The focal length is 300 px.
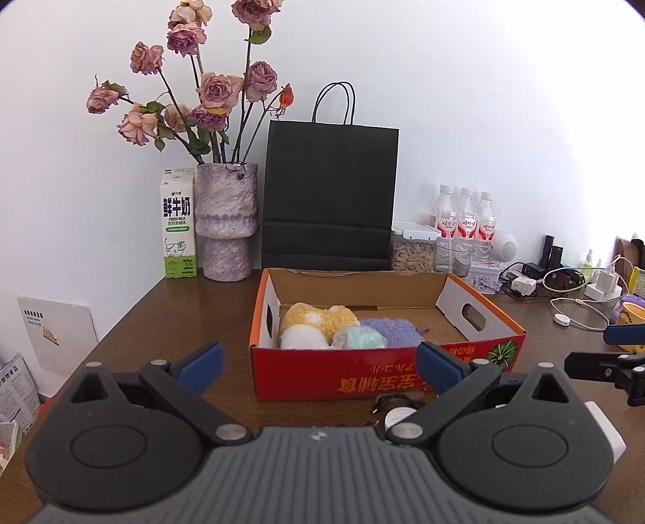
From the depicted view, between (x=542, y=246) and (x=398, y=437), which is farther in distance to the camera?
(x=542, y=246)

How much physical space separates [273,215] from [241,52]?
0.41 meters

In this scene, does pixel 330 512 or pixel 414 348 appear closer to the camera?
pixel 330 512

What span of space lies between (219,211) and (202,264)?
0.538ft

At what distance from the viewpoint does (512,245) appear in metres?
0.67

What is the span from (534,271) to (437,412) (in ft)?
2.81

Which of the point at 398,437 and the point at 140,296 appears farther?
the point at 140,296

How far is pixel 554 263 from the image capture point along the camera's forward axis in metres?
0.71

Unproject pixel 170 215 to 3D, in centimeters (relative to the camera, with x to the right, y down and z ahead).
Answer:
(-31.0, -11.2, 56.3)

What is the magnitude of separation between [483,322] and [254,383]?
337mm

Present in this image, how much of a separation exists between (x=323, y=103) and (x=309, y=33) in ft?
0.63

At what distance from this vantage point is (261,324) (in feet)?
1.06

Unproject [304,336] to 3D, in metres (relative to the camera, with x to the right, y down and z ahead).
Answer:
(-0.018, 0.076, 0.338)

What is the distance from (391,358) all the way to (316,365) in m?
0.07

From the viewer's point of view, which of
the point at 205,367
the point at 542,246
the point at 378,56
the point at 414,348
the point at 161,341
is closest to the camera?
the point at 205,367

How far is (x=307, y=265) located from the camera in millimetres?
604

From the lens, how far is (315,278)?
493mm

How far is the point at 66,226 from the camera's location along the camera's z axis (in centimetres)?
63.8

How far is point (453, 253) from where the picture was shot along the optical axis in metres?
0.60

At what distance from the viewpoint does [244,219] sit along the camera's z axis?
57.1 cm

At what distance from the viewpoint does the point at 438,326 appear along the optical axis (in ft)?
1.54

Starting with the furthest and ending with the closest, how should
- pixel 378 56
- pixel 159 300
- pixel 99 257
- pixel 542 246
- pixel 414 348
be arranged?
1. pixel 542 246
2. pixel 99 257
3. pixel 378 56
4. pixel 159 300
5. pixel 414 348

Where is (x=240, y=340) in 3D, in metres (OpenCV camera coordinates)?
(-0.111, 0.099, 0.406)
